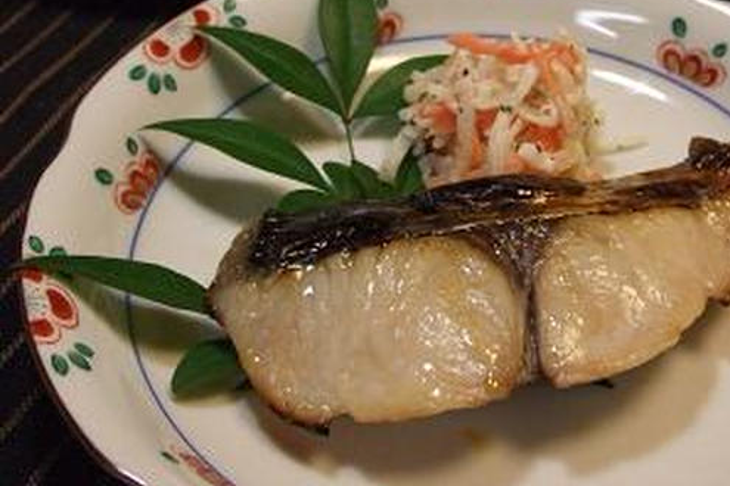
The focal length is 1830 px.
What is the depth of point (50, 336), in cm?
40.7
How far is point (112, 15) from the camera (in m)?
0.56
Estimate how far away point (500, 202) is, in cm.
42.4
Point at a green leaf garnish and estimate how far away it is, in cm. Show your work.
Pixel: (127, 279)
Edges: (19, 261), (205, 296)
Size in pixels = √((205 - 19)² + (296 - 261)²) = 189 px
Physical size ≈ 4.4 cm
Depth = focal length · physical size / size in pixels = 1830 · 4.4 / 189 = 42.6 cm
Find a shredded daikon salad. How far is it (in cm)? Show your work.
Pixel: (503, 111)
Edges: (400, 117), (593, 105)
Size in pixels = √((593 - 400)² + (117 - 105)²) = 193 px
Physical size ≈ 5.0 cm
Depth = focal length · physical size / size in pixels = 1830 · 5.0 / 193 = 47.4 cm
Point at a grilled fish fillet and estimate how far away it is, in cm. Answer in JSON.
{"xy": [488, 286], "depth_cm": 41.0}
